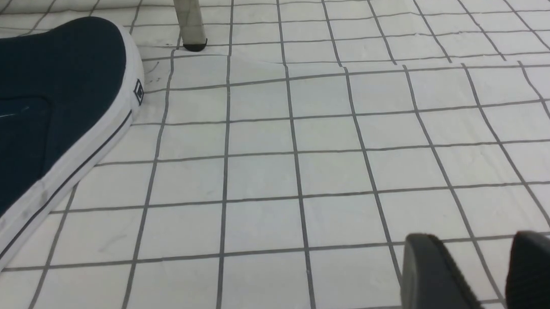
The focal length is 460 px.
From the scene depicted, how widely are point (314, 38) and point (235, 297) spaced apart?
0.30 meters

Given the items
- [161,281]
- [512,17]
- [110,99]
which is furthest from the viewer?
[512,17]

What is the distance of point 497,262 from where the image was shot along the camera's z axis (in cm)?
26.6

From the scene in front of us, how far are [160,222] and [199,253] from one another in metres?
0.04

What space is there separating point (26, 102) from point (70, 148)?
0.236 feet

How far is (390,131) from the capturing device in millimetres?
357

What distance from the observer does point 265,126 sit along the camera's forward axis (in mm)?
369

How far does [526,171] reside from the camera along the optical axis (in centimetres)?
31.9

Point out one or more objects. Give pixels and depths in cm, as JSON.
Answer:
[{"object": "shelf leg", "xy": [187, 11], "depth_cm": 43.8}]

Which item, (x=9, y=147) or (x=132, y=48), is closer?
(x=9, y=147)

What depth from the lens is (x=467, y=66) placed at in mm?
419

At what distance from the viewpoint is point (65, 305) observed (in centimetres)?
26.3

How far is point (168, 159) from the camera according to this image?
1.142ft

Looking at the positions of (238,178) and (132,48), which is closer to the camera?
(238,178)

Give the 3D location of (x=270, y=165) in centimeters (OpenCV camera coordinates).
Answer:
(-0.3, 0.8, 33.6)

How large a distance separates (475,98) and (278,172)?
183 millimetres

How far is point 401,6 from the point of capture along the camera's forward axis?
1.699 ft

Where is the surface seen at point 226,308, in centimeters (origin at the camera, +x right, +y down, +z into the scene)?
(-2.7, 8.5, 25.3)
